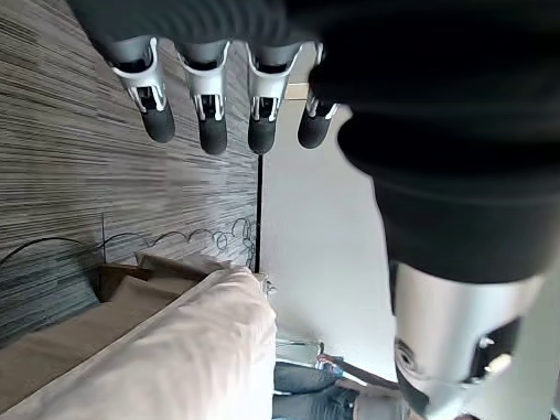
Of the spot at pixel x=465, y=103 and the spot at pixel x=6, y=246, the one farther from the camera is the spot at pixel x=6, y=246.
The picture puts the spot at pixel x=185, y=25 at a depth of 83 millimeters.
Measured from the camera, the spot at pixel x=370, y=172 is 91 millimeters away.
